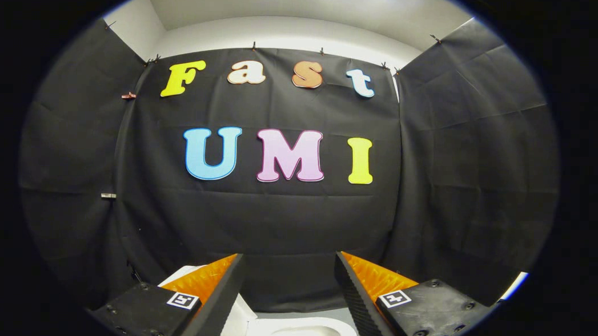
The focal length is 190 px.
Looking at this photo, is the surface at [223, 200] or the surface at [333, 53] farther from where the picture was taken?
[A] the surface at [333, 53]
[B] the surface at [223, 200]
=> A
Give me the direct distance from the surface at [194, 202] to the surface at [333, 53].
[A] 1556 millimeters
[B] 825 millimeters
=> A
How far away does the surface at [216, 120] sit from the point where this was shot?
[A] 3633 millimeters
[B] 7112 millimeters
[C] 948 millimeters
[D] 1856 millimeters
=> C
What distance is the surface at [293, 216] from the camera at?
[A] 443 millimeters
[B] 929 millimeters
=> B
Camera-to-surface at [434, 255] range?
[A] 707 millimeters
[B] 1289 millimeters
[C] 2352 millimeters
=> A
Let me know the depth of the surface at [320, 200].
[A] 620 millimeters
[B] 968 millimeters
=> B
